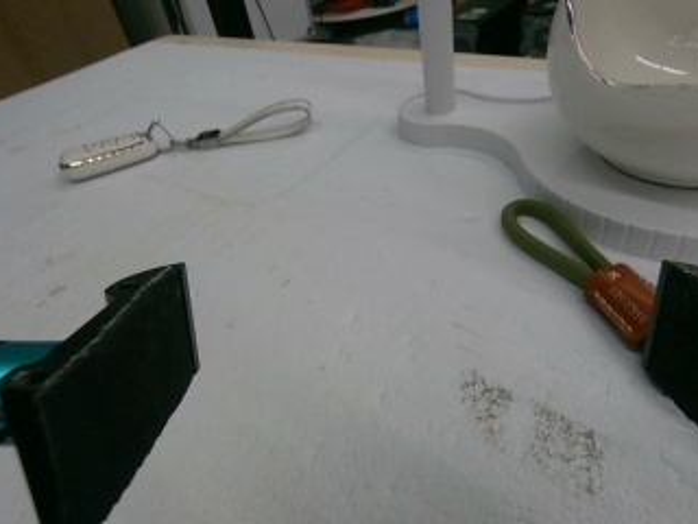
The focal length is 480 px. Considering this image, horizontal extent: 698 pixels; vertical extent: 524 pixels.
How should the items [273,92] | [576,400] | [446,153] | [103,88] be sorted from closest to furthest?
[576,400] < [446,153] < [273,92] < [103,88]

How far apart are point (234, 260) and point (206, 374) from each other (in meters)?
0.072

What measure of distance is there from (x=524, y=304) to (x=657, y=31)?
173mm

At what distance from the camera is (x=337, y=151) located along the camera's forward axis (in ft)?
1.050

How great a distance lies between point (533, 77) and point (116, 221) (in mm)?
315

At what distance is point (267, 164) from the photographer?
0.325m

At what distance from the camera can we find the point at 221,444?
170 millimetres

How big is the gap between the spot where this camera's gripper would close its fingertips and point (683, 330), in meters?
0.056

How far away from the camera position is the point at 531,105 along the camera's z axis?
0.295 meters

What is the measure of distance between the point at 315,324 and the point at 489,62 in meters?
0.349

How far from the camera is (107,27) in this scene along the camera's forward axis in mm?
1053

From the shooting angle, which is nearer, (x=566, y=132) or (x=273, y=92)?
(x=566, y=132)

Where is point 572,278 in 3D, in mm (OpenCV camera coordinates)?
(94, 7, 195)

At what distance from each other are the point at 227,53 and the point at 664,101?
49.2 cm

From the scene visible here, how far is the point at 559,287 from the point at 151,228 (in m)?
0.227

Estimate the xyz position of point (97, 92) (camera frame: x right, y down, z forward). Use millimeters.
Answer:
(-272, -183, 522)

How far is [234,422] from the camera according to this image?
175mm

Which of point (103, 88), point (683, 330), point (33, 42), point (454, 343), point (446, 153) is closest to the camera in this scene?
point (683, 330)

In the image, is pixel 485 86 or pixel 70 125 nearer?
pixel 485 86

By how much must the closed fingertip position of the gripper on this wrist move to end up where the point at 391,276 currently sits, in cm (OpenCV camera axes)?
(0.6, 0.0, 10.8)

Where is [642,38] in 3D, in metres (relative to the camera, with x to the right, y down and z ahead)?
(0.155, -0.119, 0.243)

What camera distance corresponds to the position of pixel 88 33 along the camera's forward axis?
3.389ft

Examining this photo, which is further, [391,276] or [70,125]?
[70,125]

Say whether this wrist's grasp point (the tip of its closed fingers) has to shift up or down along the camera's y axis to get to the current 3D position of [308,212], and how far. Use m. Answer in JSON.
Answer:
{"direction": "up", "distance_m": 0.034}

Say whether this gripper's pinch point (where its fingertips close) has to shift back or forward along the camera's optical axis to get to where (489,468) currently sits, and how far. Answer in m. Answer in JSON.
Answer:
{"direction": "forward", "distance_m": 0.034}

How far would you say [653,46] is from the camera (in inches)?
9.57

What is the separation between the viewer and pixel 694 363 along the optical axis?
0.080m
